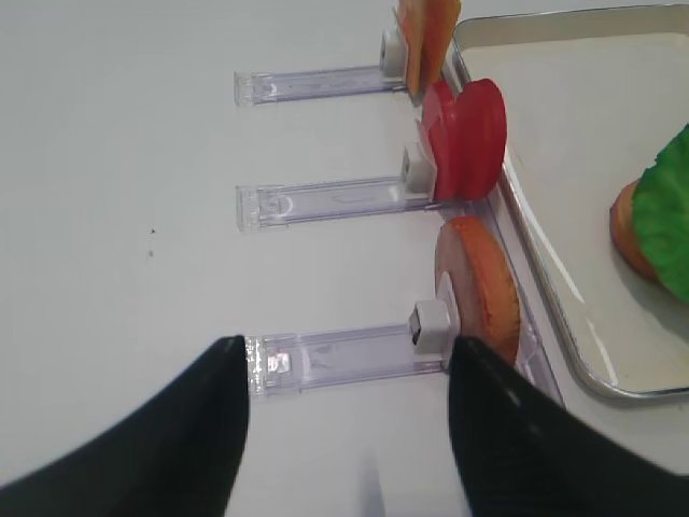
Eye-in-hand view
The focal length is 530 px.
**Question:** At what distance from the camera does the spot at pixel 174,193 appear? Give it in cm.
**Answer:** Approx. 41.9 centimetres.

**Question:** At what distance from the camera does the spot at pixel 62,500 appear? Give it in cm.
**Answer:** Approx. 5.9 centimetres.

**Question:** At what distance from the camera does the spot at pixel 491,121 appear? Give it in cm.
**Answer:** Approx. 32.4 centimetres.

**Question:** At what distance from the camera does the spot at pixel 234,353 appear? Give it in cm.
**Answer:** Approx. 10.5 centimetres.

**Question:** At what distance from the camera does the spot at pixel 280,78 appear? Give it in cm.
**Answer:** Approx. 49.1 centimetres.

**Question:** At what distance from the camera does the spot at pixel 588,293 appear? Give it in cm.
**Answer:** Approx. 34.3 centimetres.

